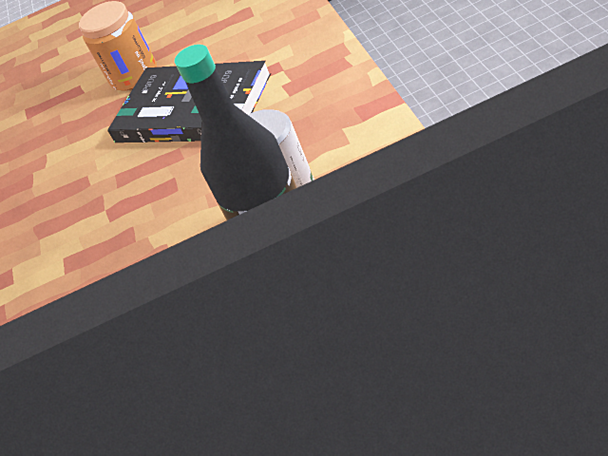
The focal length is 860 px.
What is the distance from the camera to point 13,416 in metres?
0.291

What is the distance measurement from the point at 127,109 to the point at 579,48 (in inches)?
64.06

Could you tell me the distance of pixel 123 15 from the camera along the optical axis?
1.219 meters

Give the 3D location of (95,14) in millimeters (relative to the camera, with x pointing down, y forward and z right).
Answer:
(-305, 1237, -299)

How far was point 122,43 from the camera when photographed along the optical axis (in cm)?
122.6

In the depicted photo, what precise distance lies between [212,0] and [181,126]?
1.129 feet

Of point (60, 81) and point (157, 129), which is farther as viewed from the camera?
point (60, 81)

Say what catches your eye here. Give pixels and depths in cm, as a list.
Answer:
- jar (116, 44): 122.2 cm
- book (173, 105): 117.9 cm

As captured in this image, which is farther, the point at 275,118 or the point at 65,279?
the point at 65,279

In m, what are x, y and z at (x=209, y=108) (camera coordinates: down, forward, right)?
(-0.102, 0.741, -0.081)

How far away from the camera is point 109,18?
1.216 meters

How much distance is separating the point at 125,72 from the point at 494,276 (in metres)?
1.017

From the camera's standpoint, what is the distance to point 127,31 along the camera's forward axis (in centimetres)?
122.5

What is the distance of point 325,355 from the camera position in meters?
0.323

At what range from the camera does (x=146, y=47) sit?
1269 mm

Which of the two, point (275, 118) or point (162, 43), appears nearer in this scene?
point (275, 118)

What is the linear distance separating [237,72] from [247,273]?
935 millimetres

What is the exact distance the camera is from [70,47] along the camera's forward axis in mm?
1426
